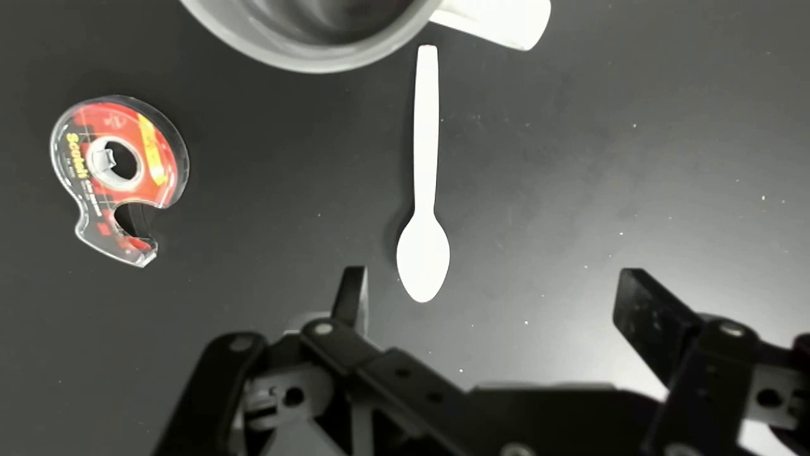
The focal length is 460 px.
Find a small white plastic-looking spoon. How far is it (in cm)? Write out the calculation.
Pixel: (423, 247)
Endpoints: (423, 45), (423, 302)
Size in pixels = 302 − 45 = 257 px
Actual size ≈ 15.1 cm
Depth = focal length × actual size / size in pixels = 460 × 15.1 / 257 = 27.0 cm
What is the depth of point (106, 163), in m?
0.259
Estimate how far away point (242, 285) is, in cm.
29.3
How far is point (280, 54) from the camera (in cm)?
12.7
